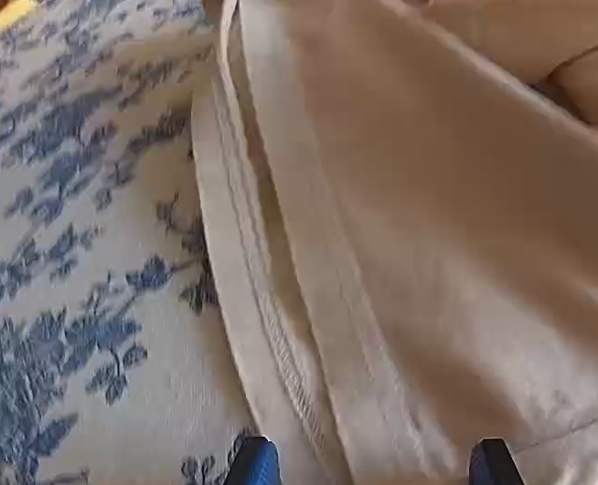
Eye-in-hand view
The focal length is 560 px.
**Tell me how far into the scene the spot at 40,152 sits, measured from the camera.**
29.9 cm or so.

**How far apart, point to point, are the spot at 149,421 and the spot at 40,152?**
I get 20.0 cm.

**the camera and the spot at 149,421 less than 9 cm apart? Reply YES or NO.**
NO

